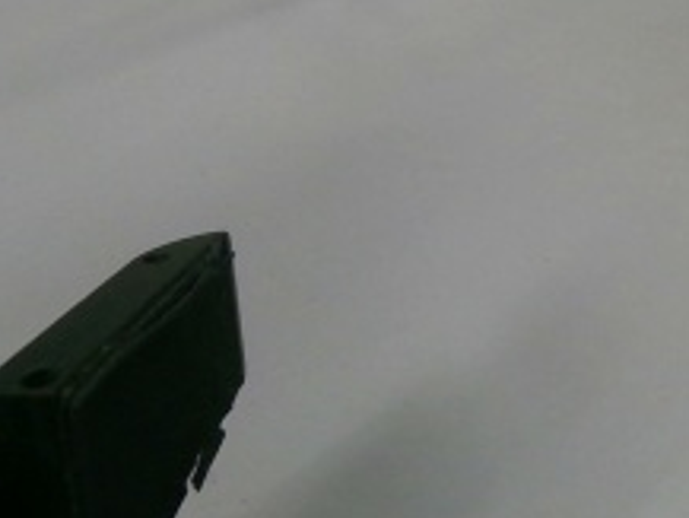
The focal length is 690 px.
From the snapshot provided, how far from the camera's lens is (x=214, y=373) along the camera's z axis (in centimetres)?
9.0

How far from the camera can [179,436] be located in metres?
0.082

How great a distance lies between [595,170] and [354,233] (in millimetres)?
71

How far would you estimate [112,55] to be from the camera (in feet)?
0.715

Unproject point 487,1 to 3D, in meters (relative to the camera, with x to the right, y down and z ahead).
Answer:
(0.050, -0.090, 0.233)

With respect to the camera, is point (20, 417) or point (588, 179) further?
point (588, 179)

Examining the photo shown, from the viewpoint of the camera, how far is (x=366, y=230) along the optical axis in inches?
6.94

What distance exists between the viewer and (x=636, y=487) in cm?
13.5

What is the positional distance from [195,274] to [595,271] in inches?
4.41

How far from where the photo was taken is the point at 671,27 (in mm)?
223

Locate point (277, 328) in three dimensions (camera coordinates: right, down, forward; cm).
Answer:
(-1.4, 1.5, 16.1)

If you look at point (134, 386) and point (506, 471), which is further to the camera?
point (506, 471)

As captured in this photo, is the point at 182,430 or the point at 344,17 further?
the point at 344,17

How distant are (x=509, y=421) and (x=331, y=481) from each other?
1.51 inches

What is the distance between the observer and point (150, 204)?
0.602ft

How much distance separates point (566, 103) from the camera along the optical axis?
0.202 meters

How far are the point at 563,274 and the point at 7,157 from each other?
146mm

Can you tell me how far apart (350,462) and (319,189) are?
2.87 inches

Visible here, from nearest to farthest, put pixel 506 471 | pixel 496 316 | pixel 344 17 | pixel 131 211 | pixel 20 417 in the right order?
pixel 20 417 < pixel 506 471 < pixel 496 316 < pixel 131 211 < pixel 344 17

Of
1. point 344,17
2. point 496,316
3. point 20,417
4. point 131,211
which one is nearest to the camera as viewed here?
point 20,417

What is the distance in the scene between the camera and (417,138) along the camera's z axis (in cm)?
19.5

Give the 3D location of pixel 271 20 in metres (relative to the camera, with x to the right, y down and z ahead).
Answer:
(-0.023, -0.077, 0.227)

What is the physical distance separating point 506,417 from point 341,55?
12.5 centimetres
